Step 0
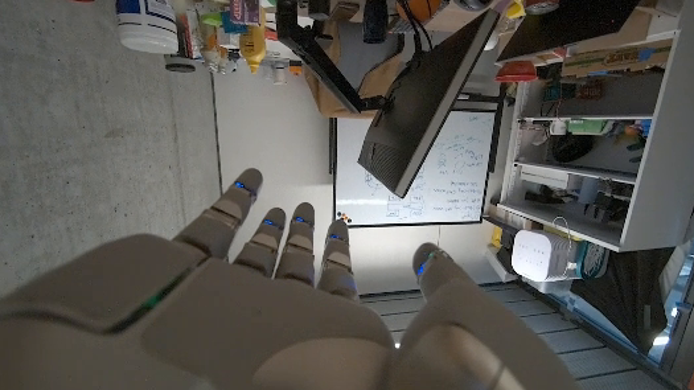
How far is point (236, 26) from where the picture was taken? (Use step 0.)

3.2 ft

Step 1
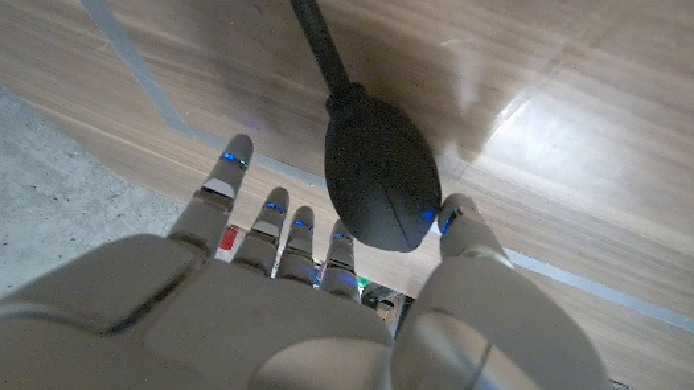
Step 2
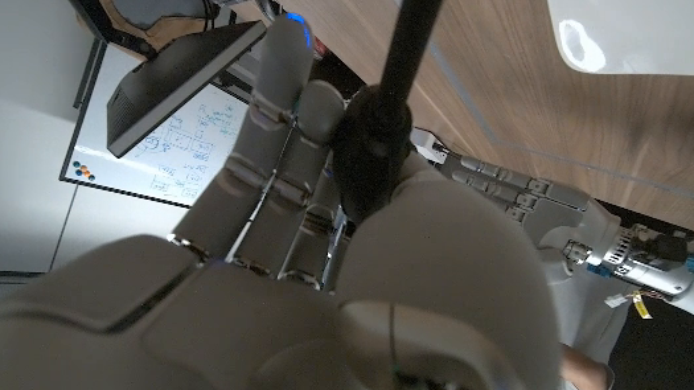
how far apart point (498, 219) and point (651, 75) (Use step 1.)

0.3 ft

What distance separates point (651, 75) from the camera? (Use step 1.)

0.3 ft

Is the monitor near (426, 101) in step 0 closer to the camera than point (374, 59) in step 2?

no

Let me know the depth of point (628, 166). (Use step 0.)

5.5 ft

